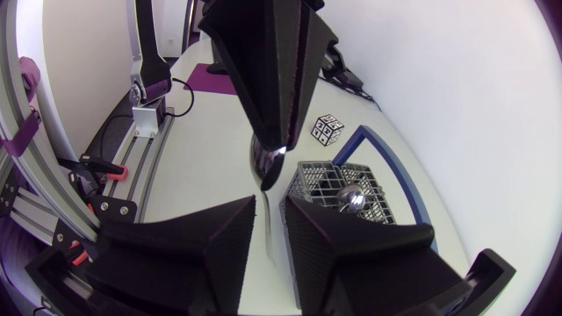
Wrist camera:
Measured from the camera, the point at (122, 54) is 132.0 centimeters away.
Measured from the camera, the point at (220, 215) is 6.5 centimeters away.
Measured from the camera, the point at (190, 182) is 36.1 centimeters away.
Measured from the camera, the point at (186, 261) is 3.8 centimeters away.
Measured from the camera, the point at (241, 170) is 41.6 centimeters away.
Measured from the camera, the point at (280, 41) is 7.0 centimeters away.
